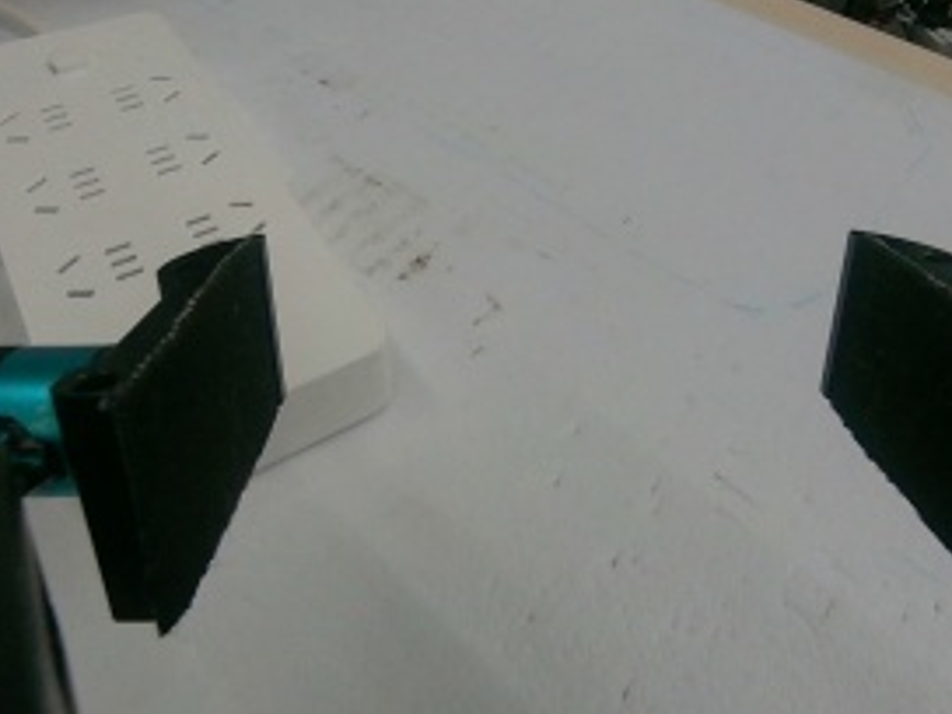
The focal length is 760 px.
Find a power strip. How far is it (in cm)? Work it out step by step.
Position in the image: (131, 173)
Edges: (25, 322), (277, 163)
Apparent size = √((277 − 25)² + (322 − 163)²) = 298 px
Actual size ≈ 9.2 cm
Distance = focal length × actual size / apparent size = 760 × 9.2 / 298 = 23.5 cm
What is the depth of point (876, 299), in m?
0.101
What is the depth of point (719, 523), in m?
0.210
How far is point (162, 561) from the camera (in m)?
0.079
